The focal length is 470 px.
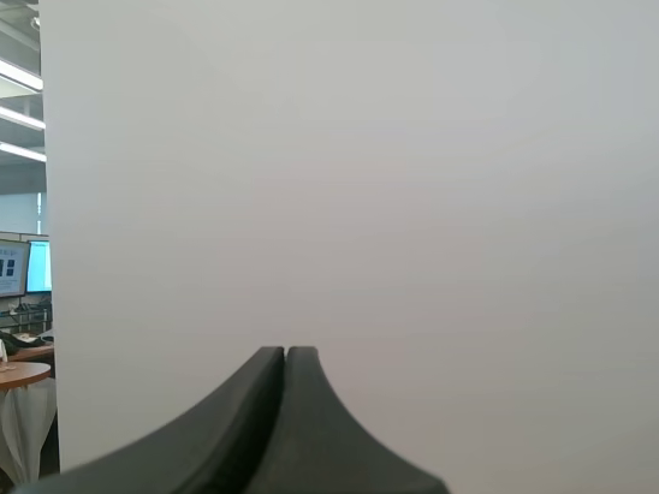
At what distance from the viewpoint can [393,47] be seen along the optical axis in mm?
487

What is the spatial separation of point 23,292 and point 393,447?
8.591 feet

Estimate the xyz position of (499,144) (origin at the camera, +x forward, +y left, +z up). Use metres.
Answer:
(0.458, -0.168, 0.101)

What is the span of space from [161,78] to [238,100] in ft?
0.35

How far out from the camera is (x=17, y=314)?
2.42 metres

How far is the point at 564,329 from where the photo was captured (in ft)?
1.45

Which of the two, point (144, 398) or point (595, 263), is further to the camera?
point (144, 398)

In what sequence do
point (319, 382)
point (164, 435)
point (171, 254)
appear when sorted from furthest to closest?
1. point (171, 254)
2. point (319, 382)
3. point (164, 435)

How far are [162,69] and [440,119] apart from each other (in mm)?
333

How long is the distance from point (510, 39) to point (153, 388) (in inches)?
21.52

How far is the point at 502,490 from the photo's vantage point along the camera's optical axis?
17.92 inches

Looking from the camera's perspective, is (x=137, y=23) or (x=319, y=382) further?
(x=137, y=23)

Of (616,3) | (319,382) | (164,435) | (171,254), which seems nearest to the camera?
(164,435)

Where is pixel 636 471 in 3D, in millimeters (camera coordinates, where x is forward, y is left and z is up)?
(426, -287, -210)

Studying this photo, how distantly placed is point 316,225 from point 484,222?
17.3cm

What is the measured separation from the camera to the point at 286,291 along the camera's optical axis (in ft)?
1.68

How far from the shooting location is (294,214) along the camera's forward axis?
0.51 meters

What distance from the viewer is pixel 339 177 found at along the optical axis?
0.50 metres

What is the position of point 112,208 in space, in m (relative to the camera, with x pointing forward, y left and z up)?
(0.571, 0.264, 0.047)

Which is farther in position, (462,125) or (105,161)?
(105,161)

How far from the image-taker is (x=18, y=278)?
97.18 inches

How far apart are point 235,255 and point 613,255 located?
386 mm

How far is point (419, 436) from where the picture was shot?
0.48 meters
